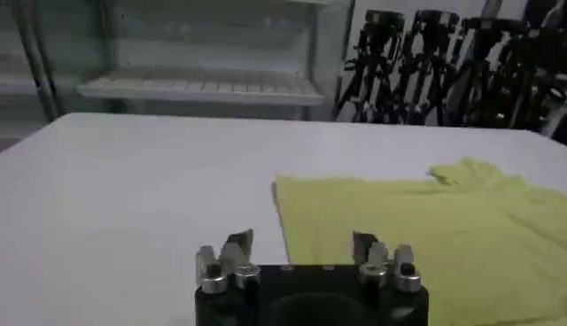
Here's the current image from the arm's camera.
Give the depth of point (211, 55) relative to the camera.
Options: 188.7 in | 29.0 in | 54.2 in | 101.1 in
54.2 in
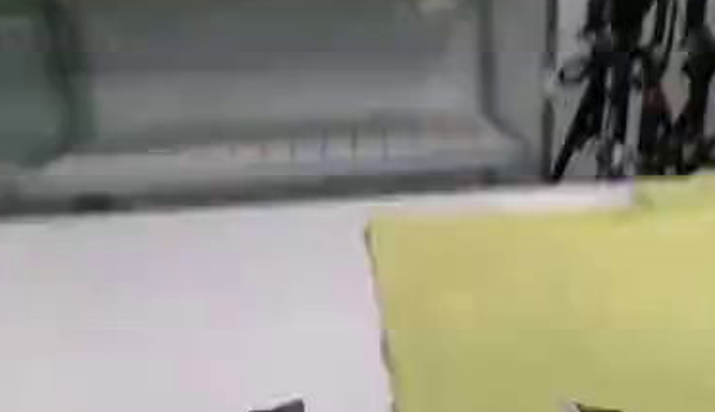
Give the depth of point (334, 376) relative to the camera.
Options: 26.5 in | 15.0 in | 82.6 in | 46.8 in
15.0 in
